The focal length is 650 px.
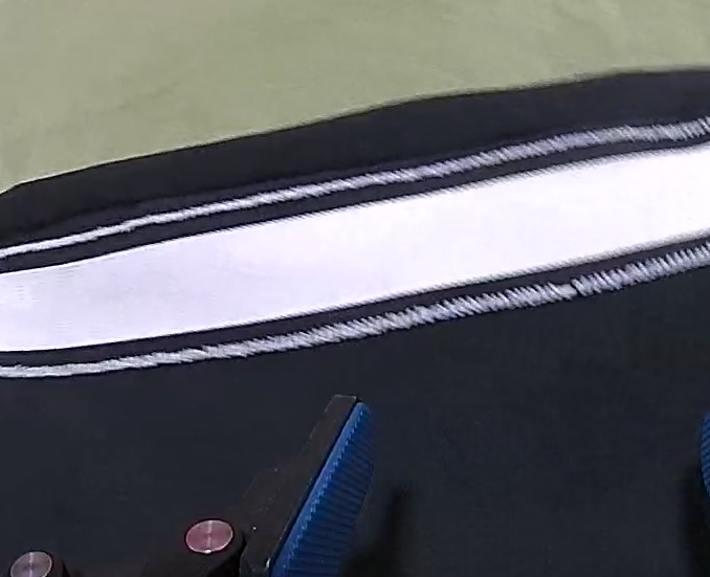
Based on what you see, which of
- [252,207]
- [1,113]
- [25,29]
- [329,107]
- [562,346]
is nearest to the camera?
[562,346]

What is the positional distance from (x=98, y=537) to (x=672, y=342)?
166mm

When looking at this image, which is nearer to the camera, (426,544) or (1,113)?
(426,544)

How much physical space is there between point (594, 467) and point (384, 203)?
93mm

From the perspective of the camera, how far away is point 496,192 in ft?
0.592

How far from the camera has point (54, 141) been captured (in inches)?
12.64

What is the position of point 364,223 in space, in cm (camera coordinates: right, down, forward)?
(0.3, -1.8, 18.5)

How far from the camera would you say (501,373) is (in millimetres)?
157

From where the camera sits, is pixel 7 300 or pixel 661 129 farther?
pixel 7 300

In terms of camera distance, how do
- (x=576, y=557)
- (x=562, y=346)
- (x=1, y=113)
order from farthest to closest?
(x=1, y=113), (x=562, y=346), (x=576, y=557)

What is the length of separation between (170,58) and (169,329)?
0.674 ft

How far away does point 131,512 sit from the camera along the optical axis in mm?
170

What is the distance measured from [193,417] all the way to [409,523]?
70 millimetres

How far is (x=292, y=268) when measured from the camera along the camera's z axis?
0.610 feet

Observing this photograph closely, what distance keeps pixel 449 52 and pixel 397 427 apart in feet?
0.636

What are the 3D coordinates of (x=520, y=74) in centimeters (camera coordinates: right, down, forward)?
(7.0, -9.3, 26.6)

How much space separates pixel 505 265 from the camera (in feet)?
0.561

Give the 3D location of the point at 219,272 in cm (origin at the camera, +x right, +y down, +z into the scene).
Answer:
(-4.1, -0.4, 19.2)

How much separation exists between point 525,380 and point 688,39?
0.207m

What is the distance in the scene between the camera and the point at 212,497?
0.541 feet

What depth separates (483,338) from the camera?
16.3 centimetres

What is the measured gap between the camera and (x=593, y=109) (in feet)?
0.599

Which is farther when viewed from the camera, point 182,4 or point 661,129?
point 182,4
